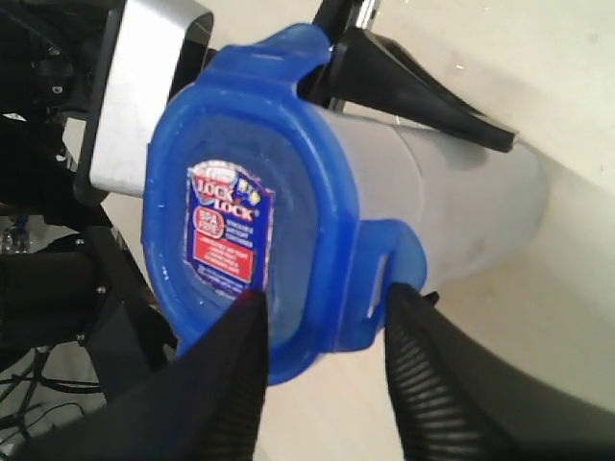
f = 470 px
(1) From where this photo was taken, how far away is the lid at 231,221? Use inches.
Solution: roughly 5.1 inches
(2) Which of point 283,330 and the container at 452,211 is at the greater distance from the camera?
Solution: the container at 452,211
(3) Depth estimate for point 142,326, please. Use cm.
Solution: roughly 41.8 centimetres
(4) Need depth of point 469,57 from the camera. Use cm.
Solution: roughly 27.9 centimetres
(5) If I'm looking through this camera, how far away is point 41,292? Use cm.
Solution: roughly 38.6 centimetres
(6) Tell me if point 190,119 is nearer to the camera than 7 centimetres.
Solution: nope
